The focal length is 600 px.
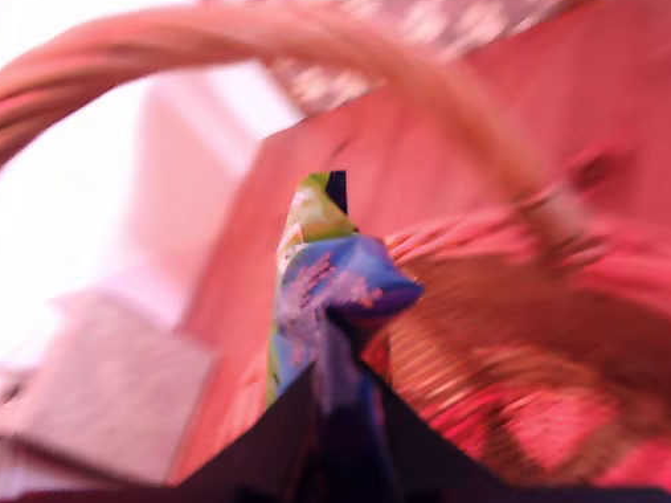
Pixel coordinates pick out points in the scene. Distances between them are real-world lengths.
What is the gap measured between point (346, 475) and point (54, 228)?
0.498 m

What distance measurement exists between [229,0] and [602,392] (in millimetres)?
456

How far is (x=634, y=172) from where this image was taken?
1.054ft

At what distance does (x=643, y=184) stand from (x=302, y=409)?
27.4 cm

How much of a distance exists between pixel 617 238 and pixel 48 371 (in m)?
0.377

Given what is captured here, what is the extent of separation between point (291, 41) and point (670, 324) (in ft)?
0.404

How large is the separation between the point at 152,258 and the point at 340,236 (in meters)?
0.459

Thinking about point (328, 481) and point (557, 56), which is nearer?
point (328, 481)

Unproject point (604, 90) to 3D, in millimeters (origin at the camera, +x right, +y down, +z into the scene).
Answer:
(162, -97, 367)

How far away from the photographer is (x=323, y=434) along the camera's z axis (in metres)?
0.092

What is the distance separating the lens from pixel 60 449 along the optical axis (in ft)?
1.357

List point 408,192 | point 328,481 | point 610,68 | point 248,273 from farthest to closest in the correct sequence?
point 248,273 > point 408,192 > point 610,68 > point 328,481

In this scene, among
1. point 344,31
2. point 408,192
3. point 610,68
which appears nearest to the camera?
point 344,31

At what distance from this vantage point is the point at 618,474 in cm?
23.8

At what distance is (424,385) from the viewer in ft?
0.948

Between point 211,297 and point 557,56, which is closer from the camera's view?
point 557,56

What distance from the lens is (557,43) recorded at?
418 millimetres

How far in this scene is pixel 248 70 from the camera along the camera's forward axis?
61.6 centimetres

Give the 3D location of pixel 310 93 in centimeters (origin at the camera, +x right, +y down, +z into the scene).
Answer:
(-2.5, -16.0, 60.1)

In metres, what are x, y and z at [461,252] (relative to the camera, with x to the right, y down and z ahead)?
(0.046, 0.000, 0.222)

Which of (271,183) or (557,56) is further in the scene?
(271,183)

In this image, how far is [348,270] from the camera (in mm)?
128

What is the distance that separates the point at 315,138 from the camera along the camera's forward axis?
591 millimetres
